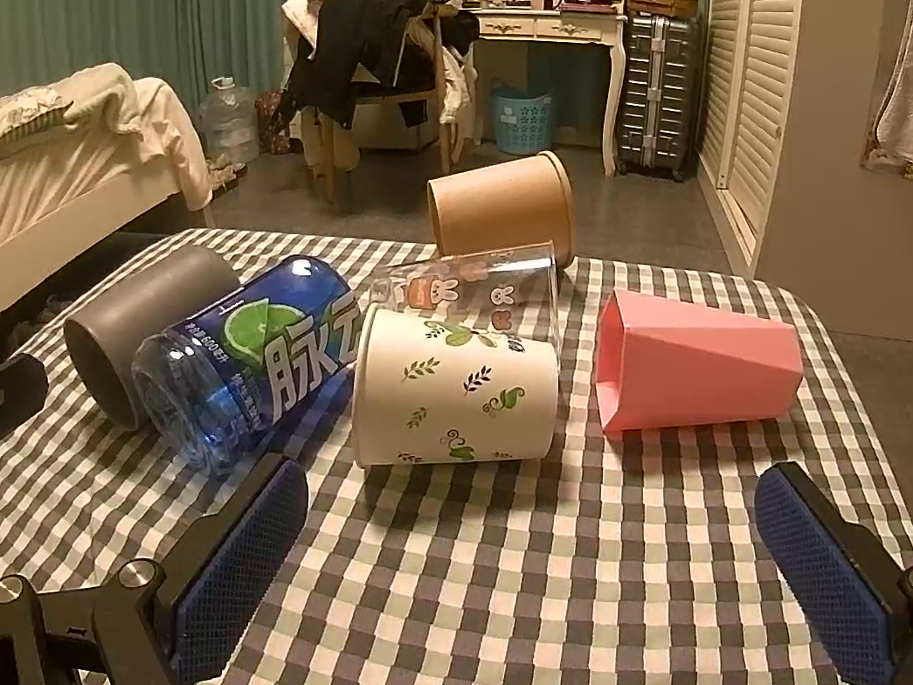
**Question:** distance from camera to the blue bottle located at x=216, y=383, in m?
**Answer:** About 0.19 m from the camera.

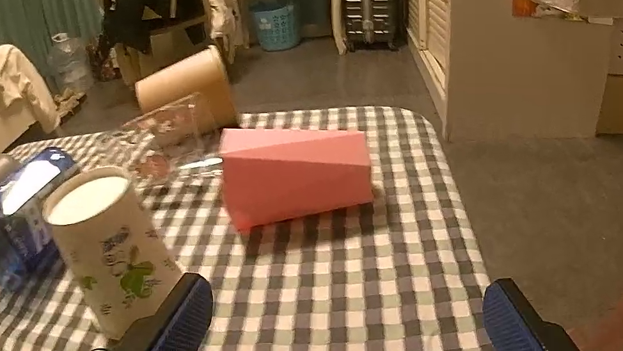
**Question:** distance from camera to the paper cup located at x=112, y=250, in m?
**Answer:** About 0.17 m from the camera.

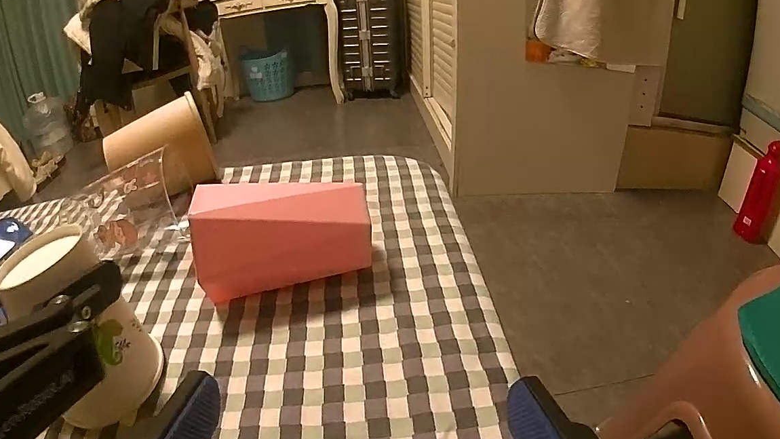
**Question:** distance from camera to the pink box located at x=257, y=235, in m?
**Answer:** About 0.21 m from the camera.

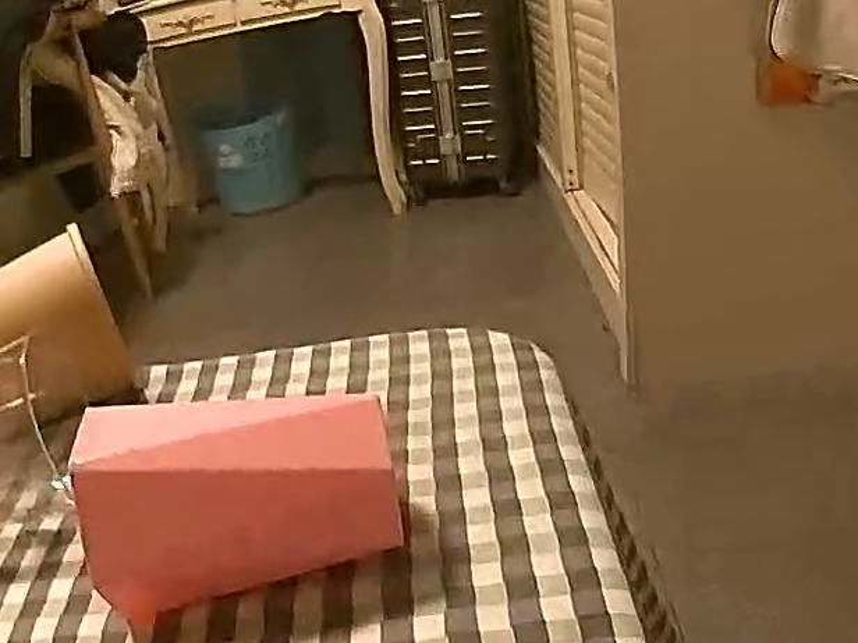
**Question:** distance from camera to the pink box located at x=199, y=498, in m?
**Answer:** About 0.24 m from the camera.

